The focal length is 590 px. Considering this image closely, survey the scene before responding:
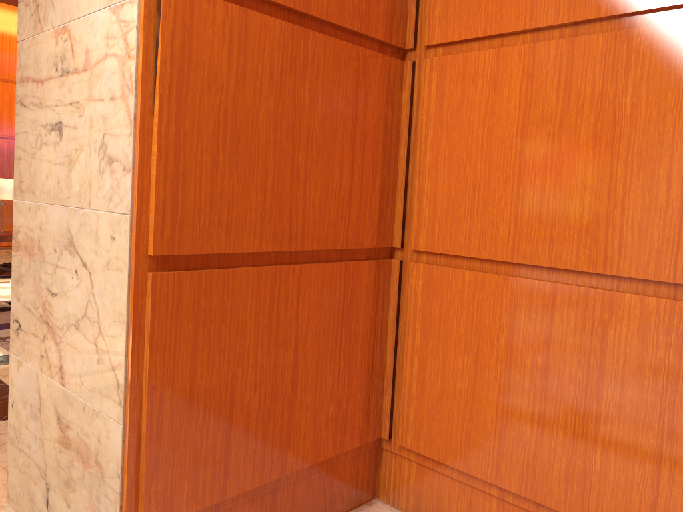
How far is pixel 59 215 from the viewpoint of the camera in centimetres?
197

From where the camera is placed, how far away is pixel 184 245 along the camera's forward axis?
5.62 ft

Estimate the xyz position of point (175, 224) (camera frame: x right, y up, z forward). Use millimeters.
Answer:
(-473, 23, 1688)

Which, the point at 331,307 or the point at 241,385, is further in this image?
the point at 331,307

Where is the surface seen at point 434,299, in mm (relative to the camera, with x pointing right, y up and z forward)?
(359, -257, 2282)

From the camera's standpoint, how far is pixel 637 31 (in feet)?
5.83

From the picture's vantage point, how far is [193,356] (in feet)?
5.79

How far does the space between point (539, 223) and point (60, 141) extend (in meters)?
1.62

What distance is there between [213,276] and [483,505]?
1.32m

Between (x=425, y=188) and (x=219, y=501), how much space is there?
132 cm

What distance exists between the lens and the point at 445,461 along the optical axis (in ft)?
7.38

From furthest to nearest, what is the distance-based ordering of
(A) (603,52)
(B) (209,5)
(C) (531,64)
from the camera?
(C) (531,64) > (A) (603,52) > (B) (209,5)

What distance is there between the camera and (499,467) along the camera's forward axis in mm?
2093

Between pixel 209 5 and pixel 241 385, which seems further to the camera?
pixel 241 385

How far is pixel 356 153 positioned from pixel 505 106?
559 millimetres

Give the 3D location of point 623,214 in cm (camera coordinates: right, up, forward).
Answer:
(86, 6, 180)

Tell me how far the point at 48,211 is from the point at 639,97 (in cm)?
195

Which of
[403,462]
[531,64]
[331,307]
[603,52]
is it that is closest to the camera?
[603,52]

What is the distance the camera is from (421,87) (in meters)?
2.32

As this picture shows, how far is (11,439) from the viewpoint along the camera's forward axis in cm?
230

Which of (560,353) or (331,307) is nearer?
(560,353)

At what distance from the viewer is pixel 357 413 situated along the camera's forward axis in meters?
2.35

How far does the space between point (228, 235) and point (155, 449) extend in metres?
0.65
